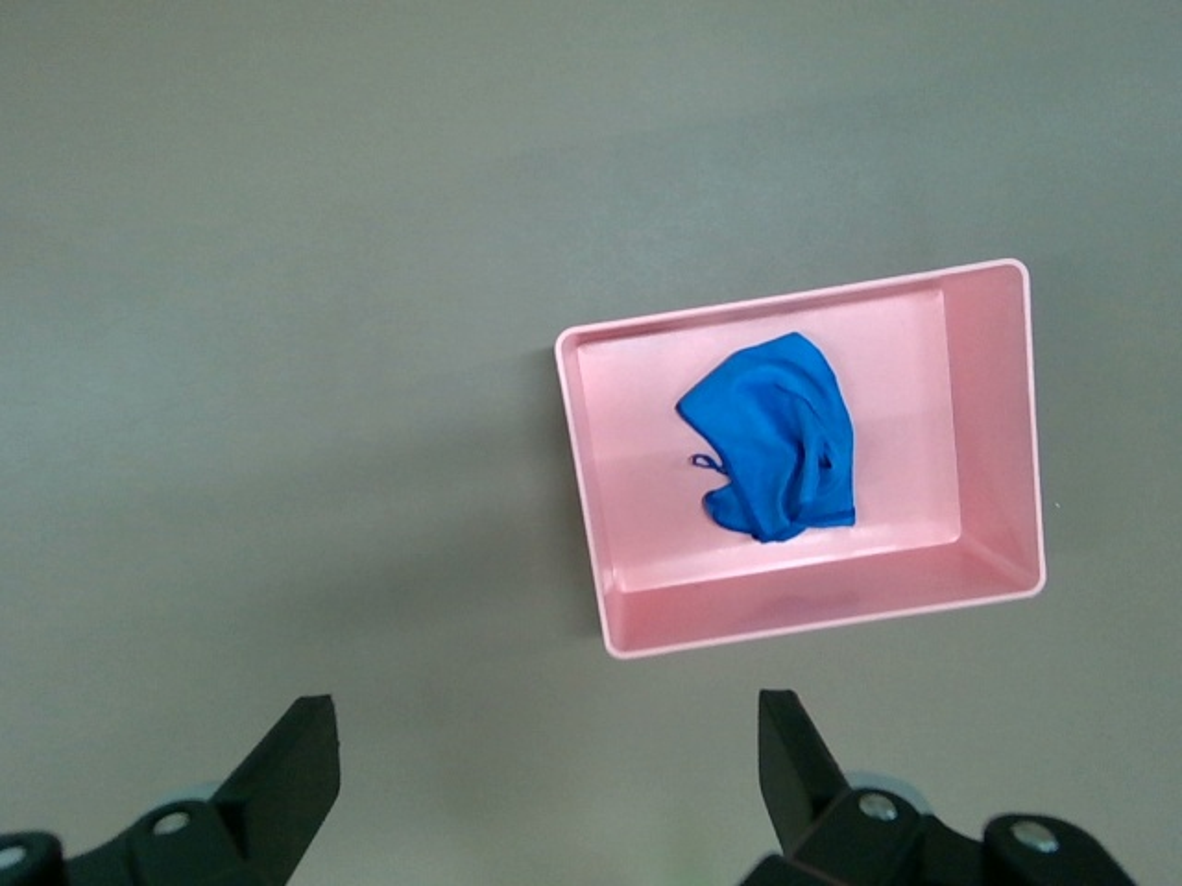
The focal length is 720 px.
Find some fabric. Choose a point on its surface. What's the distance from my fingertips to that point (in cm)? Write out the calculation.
Where the fingertips would meet: at (548, 706), depth: about 16.4 cm
Fabric: at (769, 410), depth: about 56.5 cm
Ahead = object depth - fingertip depth = 56.5 - 16.4 = 40.1 cm
Right of the fingertips: about 14.8 cm
Down from the fingertips: about -8.8 cm
Straight-line distance = sqrt(ahead^2 + right^2 + down^2) = sqrt(40.1^2 + 14.8^2 + (-8.8)^2) = 43.6 cm
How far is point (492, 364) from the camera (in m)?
0.58
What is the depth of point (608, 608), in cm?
54.0
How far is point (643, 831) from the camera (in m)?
0.66
